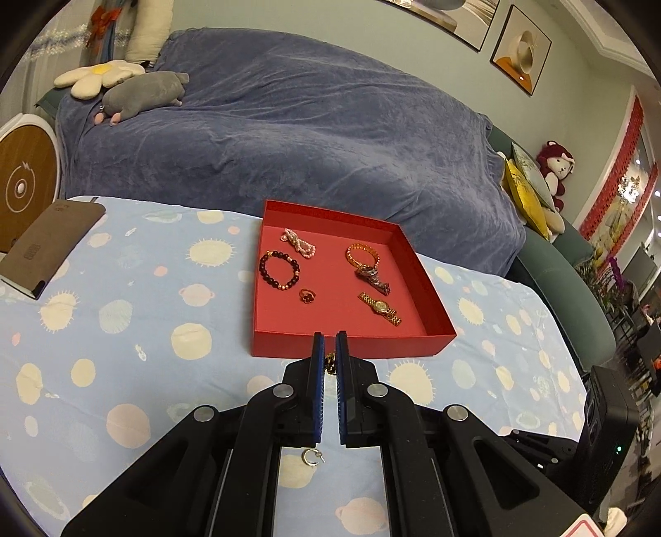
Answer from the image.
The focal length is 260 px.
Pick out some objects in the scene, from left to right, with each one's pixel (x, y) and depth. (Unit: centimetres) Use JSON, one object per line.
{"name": "gold ring", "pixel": [307, 296], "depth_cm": 31.8}
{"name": "pearl bracelet", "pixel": [307, 250], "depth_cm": 37.6}
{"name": "red box", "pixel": [324, 299], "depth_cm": 33.5}
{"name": "gold wristwatch", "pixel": [382, 308], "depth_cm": 34.3}
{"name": "yellow pillow", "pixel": [524, 198], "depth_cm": 110.3}

